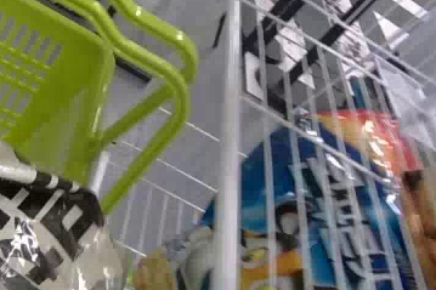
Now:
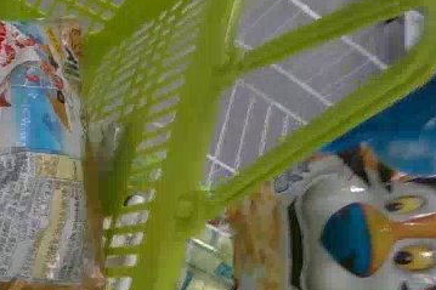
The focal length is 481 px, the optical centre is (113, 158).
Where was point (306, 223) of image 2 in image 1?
[189, 281]
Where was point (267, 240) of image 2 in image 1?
out of view
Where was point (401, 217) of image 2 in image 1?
[253, 265]
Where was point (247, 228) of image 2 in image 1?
out of view
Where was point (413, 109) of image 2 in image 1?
[253, 183]
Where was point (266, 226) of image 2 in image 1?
out of view
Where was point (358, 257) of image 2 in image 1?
out of view
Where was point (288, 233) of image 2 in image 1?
out of view
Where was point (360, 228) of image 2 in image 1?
hidden
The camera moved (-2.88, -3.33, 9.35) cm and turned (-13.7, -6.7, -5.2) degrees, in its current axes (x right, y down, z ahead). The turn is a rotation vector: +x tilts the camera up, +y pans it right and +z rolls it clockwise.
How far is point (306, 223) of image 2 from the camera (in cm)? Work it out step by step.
Match in image 1: (189, 281)
Lens distortion: small
With the camera's turn undone = (189, 281) rotated by (13.7, 6.7, 5.2) degrees = (238, 174)
Disparity in x = 238 - 306 = -68 px
Pixels from centre = 238 - 113 = 125 px
Depth = (focal length * move right - pixels from centre * move ahead) / disparity = (481 * (-2.88) - 125 * 9.35) / (-68) = (-1385.28 - 1168.75) / (-68) = -2554.03 / (-68) = 37.6 cm
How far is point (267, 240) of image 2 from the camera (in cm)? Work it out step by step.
Match in image 1: out of view, so can't triangulate
Depth by eye: about 39.6 cm
